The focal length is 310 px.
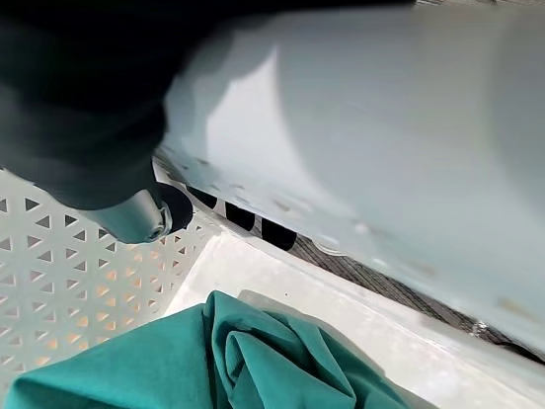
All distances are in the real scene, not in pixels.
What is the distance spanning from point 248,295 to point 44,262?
0.417ft

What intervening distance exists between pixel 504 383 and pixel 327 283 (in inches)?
3.91

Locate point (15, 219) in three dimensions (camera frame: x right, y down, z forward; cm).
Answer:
(-11.8, 0.7, 13.9)

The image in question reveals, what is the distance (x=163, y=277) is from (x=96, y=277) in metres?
0.053

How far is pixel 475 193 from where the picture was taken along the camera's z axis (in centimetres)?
4.1

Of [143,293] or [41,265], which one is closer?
[41,265]

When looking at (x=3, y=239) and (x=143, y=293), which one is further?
(x=143, y=293)

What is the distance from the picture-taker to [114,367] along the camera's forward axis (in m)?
0.113

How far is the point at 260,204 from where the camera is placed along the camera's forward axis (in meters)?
0.078

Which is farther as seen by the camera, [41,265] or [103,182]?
[41,265]

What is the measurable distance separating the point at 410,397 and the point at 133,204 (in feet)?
0.543

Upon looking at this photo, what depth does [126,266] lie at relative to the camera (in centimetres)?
19.7

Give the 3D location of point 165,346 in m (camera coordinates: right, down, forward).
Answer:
(-0.046, 0.061, 0.129)

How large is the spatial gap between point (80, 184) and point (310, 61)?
50 millimetres

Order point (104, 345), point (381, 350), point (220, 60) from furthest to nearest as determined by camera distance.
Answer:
point (381, 350), point (104, 345), point (220, 60)

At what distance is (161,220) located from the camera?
0.090 m

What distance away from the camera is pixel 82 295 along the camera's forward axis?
174 mm

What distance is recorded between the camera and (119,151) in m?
0.061

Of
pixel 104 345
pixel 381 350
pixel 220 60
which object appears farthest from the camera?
pixel 381 350

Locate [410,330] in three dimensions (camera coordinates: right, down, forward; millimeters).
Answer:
(75, 69, 170)

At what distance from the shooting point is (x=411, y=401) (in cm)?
15.6

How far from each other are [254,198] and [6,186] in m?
0.128

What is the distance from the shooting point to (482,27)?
1.59 inches
